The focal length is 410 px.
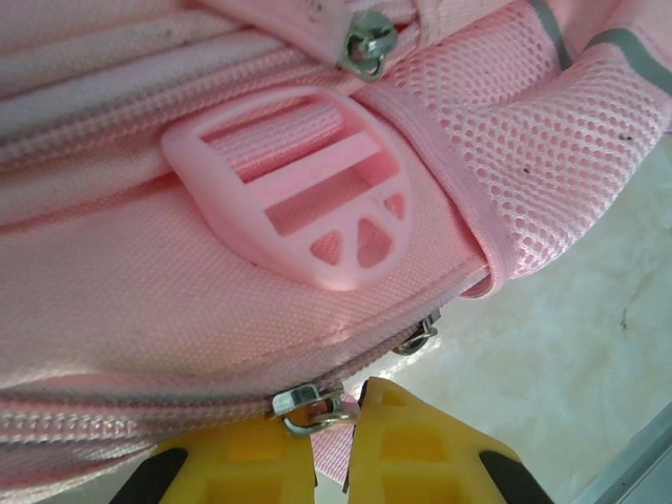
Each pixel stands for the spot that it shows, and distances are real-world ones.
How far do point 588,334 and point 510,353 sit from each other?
0.046 meters

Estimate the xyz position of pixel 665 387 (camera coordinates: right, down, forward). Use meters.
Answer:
(0.167, 0.066, 0.203)

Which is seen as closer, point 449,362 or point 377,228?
point 377,228

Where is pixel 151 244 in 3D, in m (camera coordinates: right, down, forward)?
(-0.028, -0.002, 0.066)

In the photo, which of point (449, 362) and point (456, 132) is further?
point (449, 362)

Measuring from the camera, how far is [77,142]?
6.0cm

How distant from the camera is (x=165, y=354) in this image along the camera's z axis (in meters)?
0.060

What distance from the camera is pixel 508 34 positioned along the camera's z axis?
0.114m

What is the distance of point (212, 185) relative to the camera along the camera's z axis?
0.066m

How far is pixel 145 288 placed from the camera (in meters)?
0.062

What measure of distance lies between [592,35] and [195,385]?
0.498 ft

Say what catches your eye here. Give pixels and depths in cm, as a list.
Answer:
- pink plastic buckle (305, 200): 7.5 cm
- metal slider (302, 402): 6.9 cm

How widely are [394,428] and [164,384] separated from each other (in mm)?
39

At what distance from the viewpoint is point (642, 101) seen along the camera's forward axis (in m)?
0.114

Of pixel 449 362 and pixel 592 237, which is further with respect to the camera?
pixel 592 237

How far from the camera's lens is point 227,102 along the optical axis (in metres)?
0.071

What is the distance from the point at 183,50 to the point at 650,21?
13.9 cm

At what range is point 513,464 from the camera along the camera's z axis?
0.060 m
